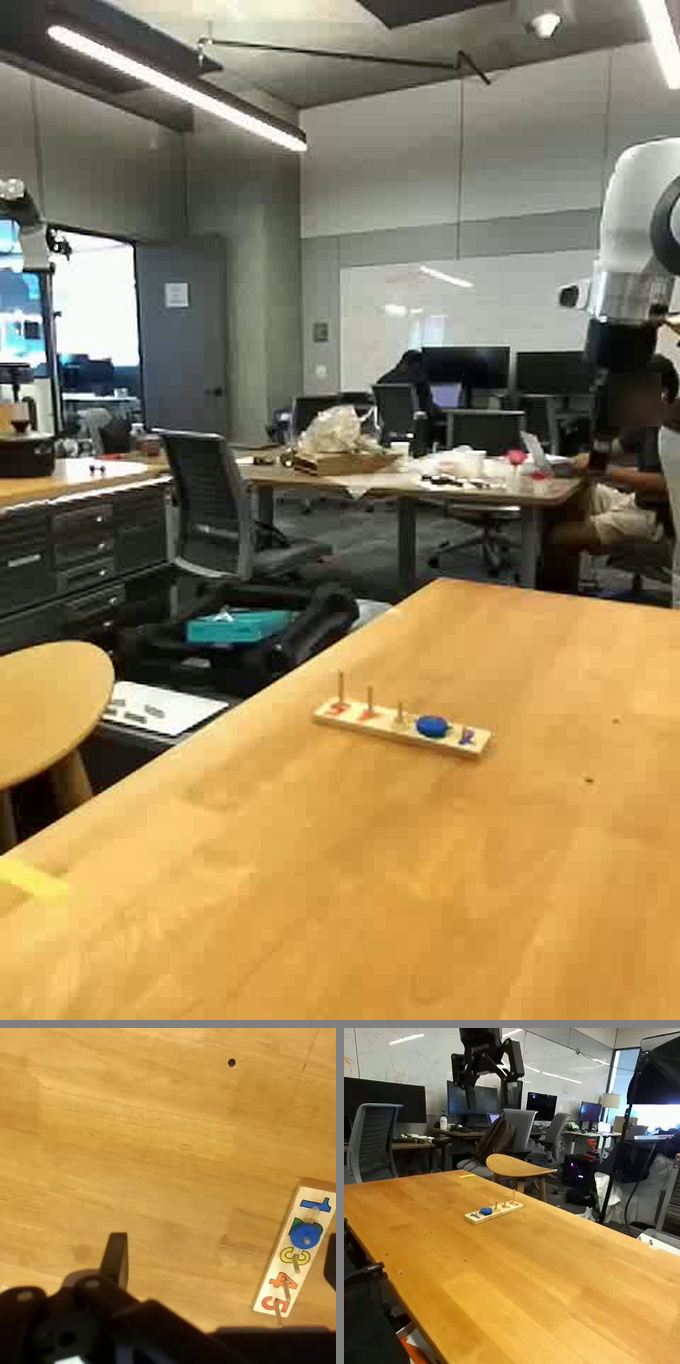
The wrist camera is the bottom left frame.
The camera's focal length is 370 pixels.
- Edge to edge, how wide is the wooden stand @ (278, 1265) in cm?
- about 5.7 centimeters
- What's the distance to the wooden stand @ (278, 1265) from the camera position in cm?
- about 53.7 centimeters
